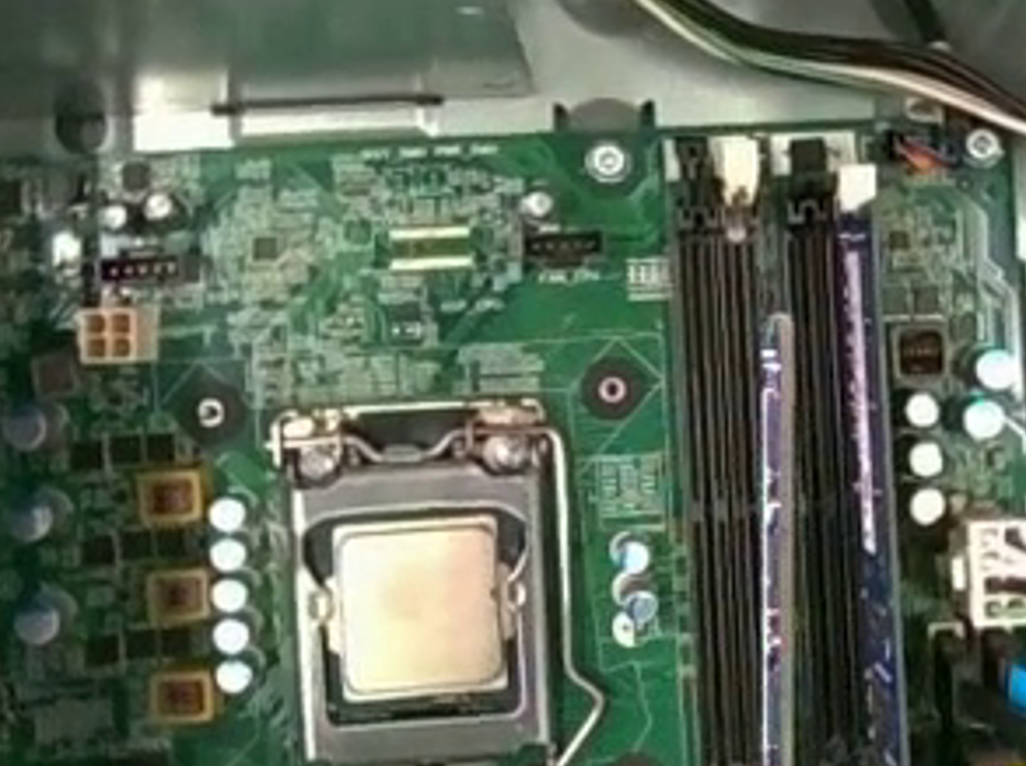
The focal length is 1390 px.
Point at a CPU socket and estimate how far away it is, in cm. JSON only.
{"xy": [428, 508], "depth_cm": 25.7}
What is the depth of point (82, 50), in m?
0.210
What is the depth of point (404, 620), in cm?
25.5
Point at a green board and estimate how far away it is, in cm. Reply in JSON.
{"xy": [358, 274], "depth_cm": 26.3}
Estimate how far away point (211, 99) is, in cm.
26.2
